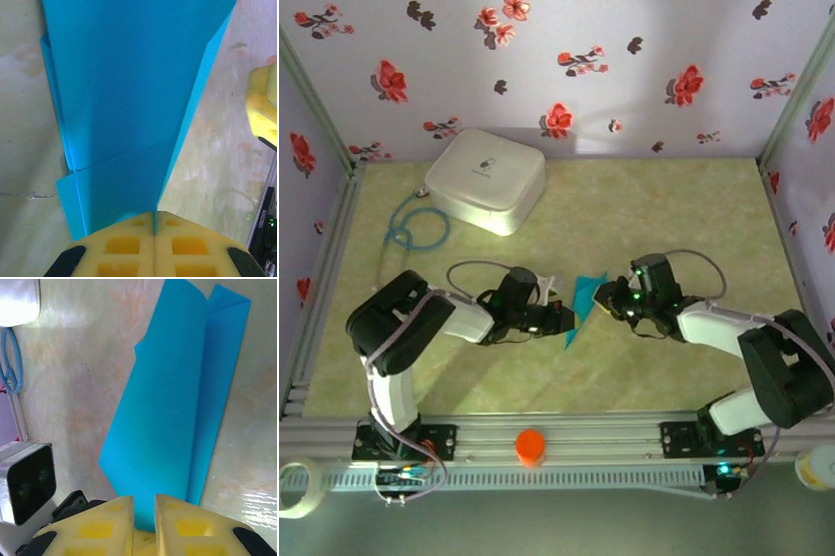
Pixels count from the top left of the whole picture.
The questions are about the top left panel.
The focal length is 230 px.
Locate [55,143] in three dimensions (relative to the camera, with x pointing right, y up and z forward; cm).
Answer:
(-2.8, -0.2, 7.8)

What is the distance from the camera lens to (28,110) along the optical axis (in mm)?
71

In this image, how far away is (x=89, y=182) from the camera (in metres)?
0.089

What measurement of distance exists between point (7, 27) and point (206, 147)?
0.150 meters

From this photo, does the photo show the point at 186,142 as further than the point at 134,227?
Yes

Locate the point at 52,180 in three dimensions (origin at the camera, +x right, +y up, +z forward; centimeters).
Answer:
(-2.9, -1.4, 7.8)

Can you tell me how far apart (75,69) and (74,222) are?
5.5 cm

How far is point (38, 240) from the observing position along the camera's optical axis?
0.243 ft

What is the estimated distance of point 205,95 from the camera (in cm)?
17.6

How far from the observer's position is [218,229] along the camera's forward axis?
0.204 meters

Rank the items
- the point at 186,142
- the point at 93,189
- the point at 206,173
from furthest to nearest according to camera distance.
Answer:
the point at 206,173 > the point at 186,142 > the point at 93,189

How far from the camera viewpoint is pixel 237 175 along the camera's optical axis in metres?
0.250

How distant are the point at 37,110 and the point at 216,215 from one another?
0.590 feet

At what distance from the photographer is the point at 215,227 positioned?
0.198 metres

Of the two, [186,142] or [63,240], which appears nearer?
[63,240]

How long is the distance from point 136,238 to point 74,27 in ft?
0.236

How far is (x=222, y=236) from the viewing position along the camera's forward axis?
0.069 metres

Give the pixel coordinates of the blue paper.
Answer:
(129,86)
